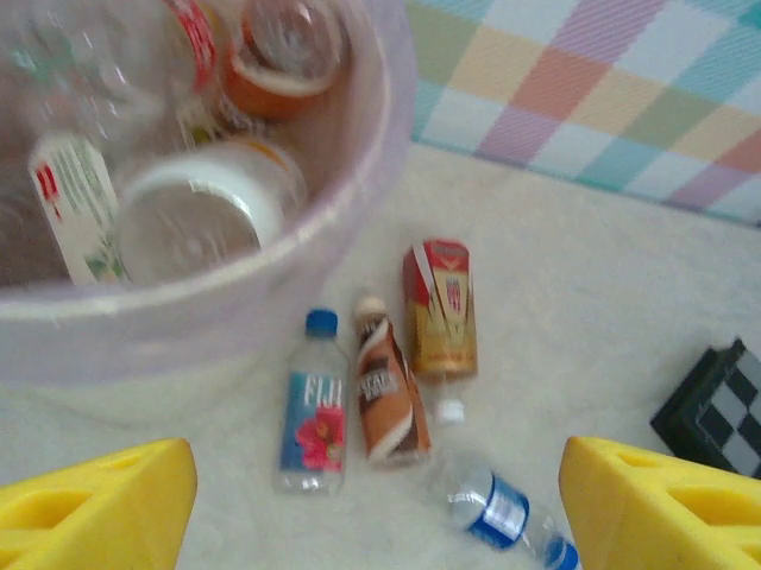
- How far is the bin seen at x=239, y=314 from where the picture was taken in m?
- I'd say 0.185 m.
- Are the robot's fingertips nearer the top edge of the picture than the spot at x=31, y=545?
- Yes.
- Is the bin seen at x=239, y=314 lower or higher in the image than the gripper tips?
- In the image, the bin seen at x=239, y=314 appears higher than the gripper tips.
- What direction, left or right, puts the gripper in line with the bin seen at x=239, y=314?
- Left, judging by the image.
